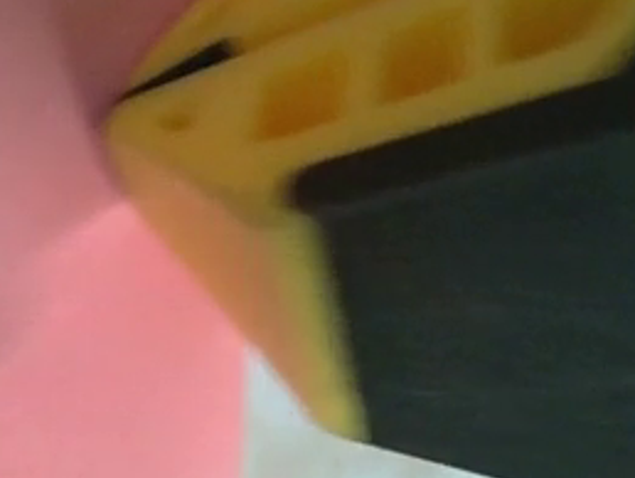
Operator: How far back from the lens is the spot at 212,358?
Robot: ~0.136m
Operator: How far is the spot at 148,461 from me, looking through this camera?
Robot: ~0.133m
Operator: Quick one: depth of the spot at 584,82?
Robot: ~0.070m
